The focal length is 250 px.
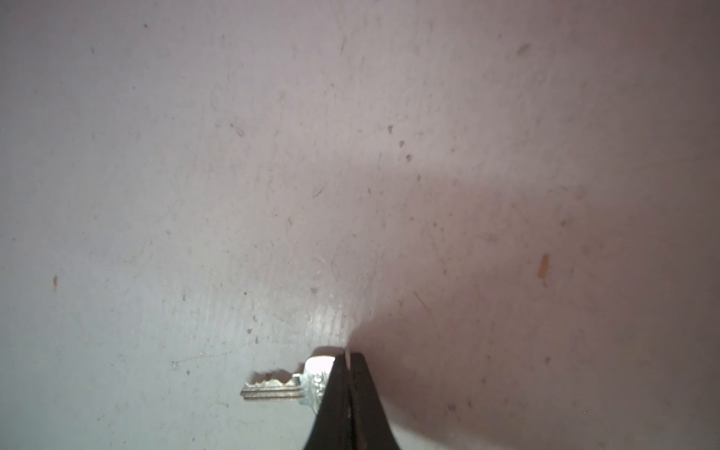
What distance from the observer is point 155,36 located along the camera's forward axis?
11.3 cm

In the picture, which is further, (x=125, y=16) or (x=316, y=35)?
(x=125, y=16)

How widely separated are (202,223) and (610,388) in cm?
15.9

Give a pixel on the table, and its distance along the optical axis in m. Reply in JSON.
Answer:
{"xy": [273, 156], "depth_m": 0.102}

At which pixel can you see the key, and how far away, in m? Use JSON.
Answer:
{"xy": [273, 388], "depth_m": 0.112}

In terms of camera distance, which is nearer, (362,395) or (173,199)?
(362,395)

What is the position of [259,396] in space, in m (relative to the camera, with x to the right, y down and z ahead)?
(-0.040, 0.073, 0.115)

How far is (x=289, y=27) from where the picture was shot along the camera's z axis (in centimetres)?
9.5

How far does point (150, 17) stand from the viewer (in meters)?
0.11

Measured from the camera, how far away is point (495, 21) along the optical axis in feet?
0.25

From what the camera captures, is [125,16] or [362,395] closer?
[362,395]

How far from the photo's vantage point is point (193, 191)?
0.376 feet

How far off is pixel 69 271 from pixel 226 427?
0.12 m

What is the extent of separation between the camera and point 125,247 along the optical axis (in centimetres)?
13.0

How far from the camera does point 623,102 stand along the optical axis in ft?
0.23

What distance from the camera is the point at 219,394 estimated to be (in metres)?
0.12

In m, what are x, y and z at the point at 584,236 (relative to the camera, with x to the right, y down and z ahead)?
(0.071, 0.003, 0.075)

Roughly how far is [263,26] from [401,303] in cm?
11.2

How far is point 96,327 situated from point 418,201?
7.35 inches
